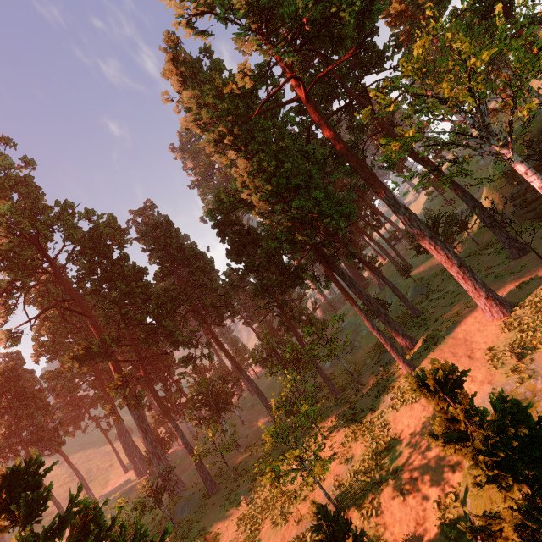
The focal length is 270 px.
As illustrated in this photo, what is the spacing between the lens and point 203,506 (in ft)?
77.9

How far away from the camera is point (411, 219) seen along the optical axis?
17922 mm

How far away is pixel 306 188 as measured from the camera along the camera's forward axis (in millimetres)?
21516

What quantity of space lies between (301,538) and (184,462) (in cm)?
3095

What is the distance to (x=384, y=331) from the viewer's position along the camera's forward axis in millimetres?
34844

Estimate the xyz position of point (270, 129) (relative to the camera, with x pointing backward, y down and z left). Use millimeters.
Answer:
(-22328, -11687, 35)

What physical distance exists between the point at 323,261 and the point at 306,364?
14.8m

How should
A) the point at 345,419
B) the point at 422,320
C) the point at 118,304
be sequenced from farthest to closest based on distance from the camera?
1. the point at 118,304
2. the point at 422,320
3. the point at 345,419

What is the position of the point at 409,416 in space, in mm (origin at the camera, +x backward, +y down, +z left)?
(-15734, 8433, -8039)

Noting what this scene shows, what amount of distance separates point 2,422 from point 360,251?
6646 centimetres

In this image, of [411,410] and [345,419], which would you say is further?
[345,419]

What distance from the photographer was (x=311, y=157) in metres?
23.3

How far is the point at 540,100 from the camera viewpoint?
94.3 ft

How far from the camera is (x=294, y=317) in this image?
3334 centimetres

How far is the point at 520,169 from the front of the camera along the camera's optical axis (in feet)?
54.0

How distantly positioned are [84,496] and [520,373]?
20486mm

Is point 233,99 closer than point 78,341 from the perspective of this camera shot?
Yes

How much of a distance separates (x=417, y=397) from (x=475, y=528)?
10.3 metres

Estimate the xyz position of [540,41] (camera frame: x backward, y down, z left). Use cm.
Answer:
(-1178, -1000, -1173)

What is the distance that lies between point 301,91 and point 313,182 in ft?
21.8

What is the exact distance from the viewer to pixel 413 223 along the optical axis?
17.9 m

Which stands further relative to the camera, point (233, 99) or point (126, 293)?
point (126, 293)

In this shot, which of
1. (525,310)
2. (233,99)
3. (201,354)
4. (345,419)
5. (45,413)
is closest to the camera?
(525,310)
